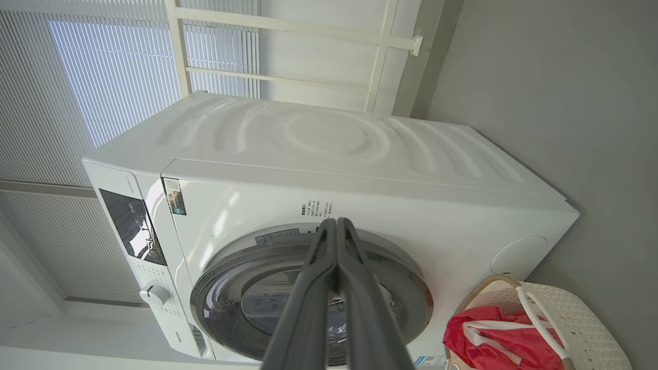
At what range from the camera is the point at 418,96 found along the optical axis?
1.086 meters

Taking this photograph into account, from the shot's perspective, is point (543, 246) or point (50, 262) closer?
point (543, 246)

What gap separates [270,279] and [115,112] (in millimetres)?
1390

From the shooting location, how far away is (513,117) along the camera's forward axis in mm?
623

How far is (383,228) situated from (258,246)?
0.206 m

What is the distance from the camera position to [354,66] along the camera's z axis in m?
1.157

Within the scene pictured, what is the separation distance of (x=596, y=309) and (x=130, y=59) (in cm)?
176.6

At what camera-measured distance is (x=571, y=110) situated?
46.9 cm

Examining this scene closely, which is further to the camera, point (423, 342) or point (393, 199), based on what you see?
point (423, 342)

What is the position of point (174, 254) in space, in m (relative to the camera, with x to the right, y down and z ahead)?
(-0.280, 0.090, 0.453)

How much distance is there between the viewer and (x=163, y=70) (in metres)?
1.167

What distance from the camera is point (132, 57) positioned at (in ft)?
3.708

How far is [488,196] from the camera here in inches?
16.62

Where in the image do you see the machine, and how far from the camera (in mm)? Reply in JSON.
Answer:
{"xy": [329, 169], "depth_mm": 445}

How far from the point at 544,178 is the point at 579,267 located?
7.37 inches

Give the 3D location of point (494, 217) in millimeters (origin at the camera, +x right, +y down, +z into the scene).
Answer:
(274, 20, 415)

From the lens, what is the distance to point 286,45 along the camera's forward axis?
3.605ft

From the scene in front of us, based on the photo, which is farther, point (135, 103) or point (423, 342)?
point (135, 103)
